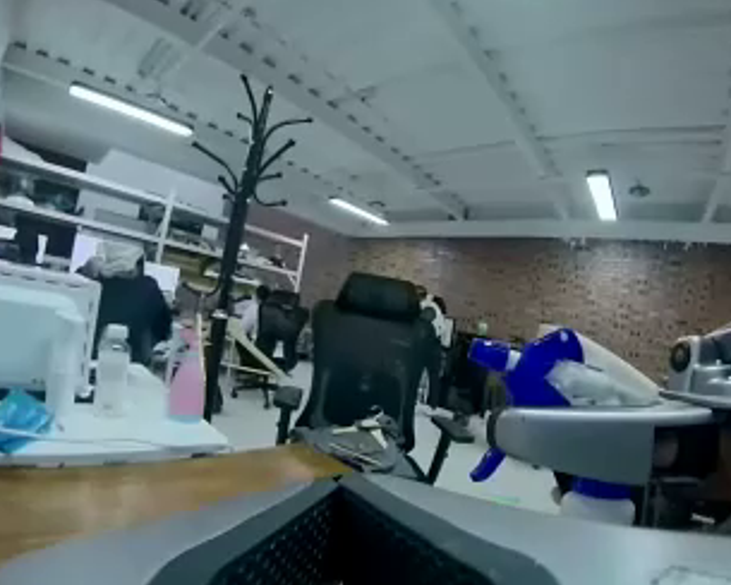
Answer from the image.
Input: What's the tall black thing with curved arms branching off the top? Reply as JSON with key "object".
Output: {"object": "coat rack"}
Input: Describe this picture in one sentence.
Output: A tilted view of a workshop-style office with a black office chair in the middle, a coat rack, a white table with bottles, a blue and white spray bottle on the right, and people working near shelves and a brick wall.
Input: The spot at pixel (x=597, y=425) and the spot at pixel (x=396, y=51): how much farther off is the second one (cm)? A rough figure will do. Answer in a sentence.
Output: The front-to-back separation from the spot at pixel (x=597, y=425) back to the spot at pixel (x=396, y=51) is 197 cm.
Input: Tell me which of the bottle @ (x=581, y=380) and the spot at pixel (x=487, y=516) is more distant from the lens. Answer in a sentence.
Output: Of the bottle @ (x=581, y=380) and the spot at pixel (x=487, y=516), the more remote from the camera is the bottle @ (x=581, y=380).
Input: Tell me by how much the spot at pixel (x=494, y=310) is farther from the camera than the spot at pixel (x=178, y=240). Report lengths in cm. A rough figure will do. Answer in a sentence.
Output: The difference in camera distance, the spot at pixel (x=494, y=310) minus the spot at pixel (x=178, y=240), is 100 cm.
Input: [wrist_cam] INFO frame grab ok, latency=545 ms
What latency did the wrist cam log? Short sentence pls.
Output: The logged latency was 545 ms.
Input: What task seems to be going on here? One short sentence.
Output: No clear manipulation task is visible, but people in the background seem to be working at desks.
